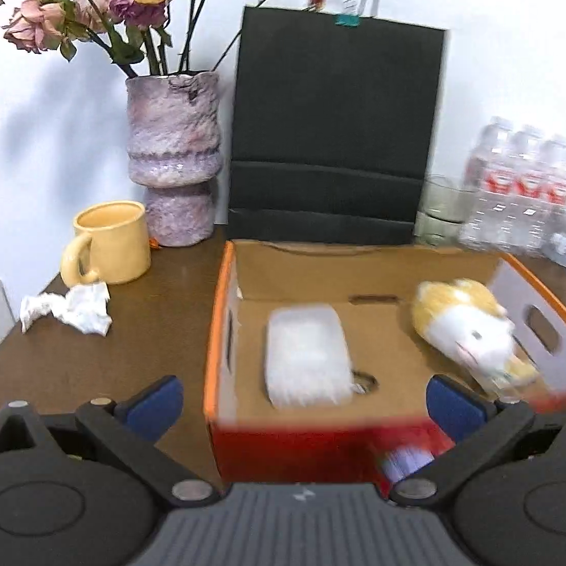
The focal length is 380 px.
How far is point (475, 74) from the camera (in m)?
0.49
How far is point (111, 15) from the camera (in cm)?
28.1
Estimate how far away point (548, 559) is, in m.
0.04
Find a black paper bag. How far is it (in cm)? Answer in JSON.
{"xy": [333, 135], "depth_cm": 44.7}
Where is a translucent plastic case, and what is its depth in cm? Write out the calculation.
Location: (307, 356)
Edge pixels: (264, 359), (348, 352)
Span in the image = sqrt((348 - 264)**2 + (359 - 352)**2) = 84 px
Physical span ~ 6.6 cm
Depth = focal length * physical span / span in the image = 380 * 6.6 / 84 = 29.9 cm
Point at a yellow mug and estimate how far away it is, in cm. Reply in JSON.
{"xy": [112, 243], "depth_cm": 40.4}
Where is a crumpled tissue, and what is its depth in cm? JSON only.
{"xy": [71, 306], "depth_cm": 36.0}
